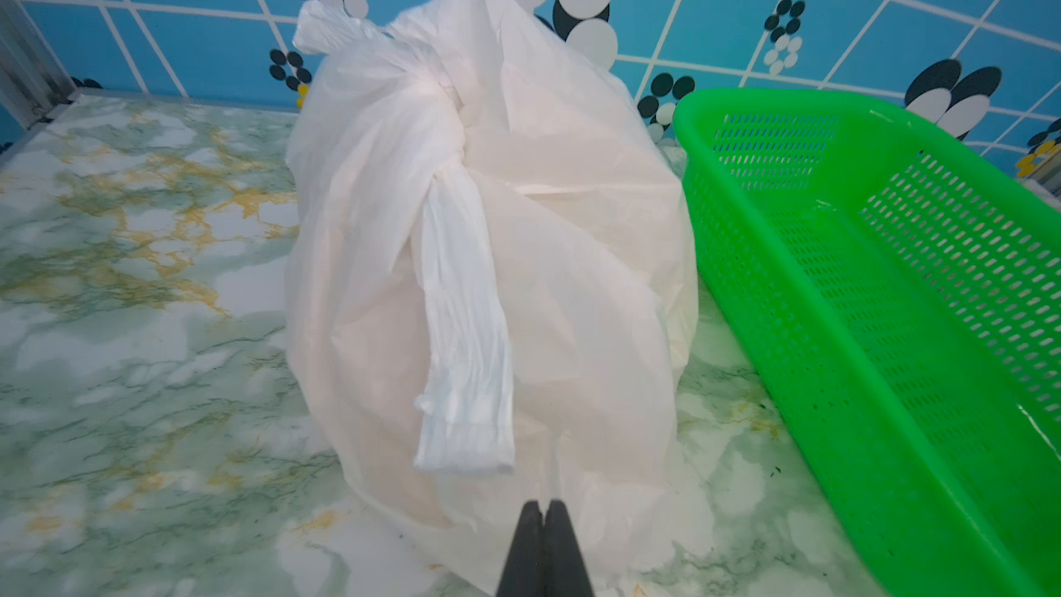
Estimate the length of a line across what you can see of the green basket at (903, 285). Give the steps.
Physical span ≈ 36.8 cm
Edges: (887, 103), (887, 589)
Apparent span = 589 - 103 = 486 px
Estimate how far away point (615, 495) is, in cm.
15.5
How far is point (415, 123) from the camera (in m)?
0.167
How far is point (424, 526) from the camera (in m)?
0.177
